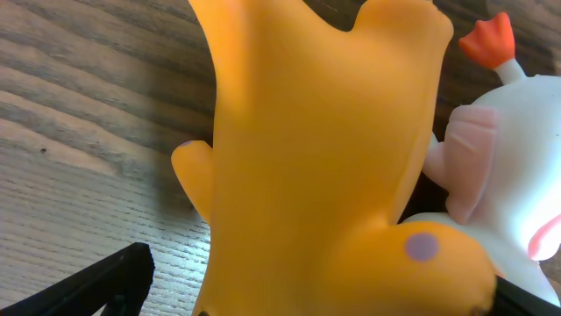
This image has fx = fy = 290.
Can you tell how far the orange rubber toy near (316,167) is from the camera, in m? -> 0.074
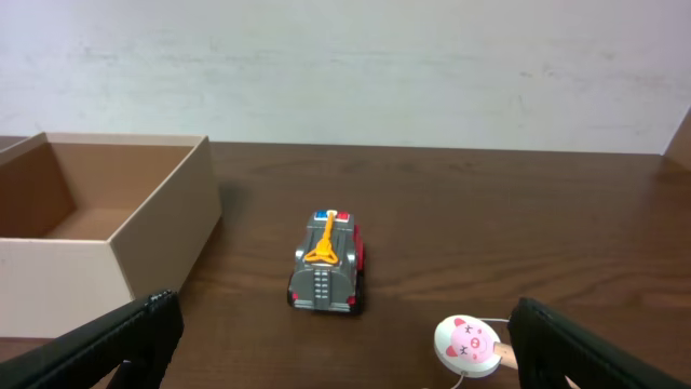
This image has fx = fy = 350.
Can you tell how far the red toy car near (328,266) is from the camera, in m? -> 0.275
